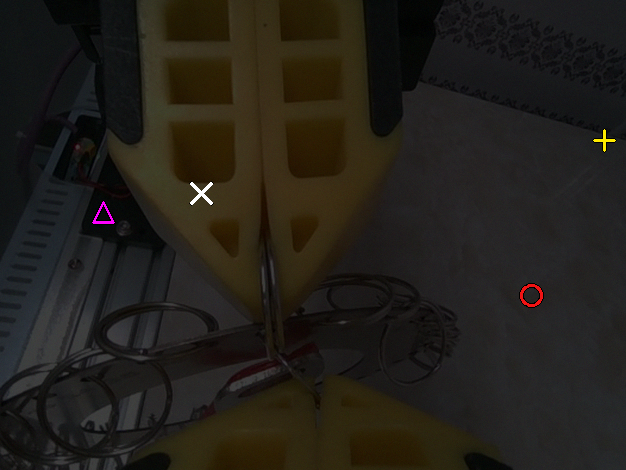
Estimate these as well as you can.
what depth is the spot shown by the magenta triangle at 16.1 inches.
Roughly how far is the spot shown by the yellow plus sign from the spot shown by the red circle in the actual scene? 15.4 inches.
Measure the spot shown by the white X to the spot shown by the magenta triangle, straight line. 14.6 inches.
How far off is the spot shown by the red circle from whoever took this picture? 20.3 inches.
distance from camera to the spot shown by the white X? 3.0 inches.
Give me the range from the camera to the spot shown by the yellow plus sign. 29.2 inches.
